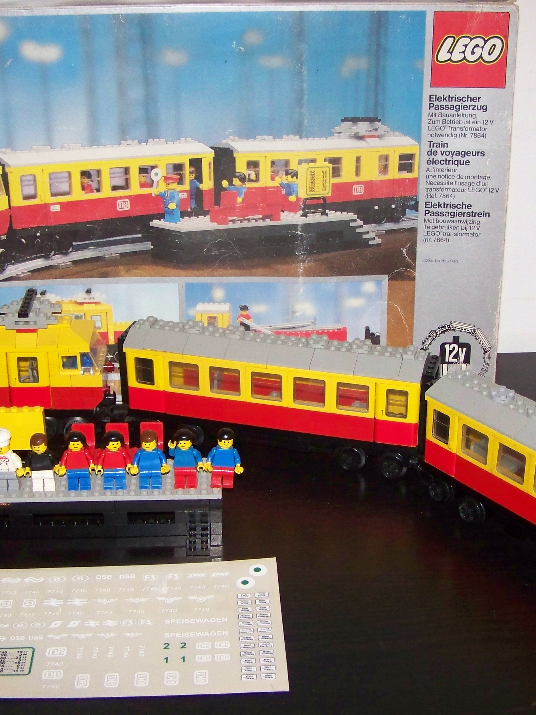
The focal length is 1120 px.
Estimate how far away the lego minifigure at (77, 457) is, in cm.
76.5
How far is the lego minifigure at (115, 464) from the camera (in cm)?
75.7
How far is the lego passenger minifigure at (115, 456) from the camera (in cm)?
75.7
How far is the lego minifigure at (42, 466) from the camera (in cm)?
75.7
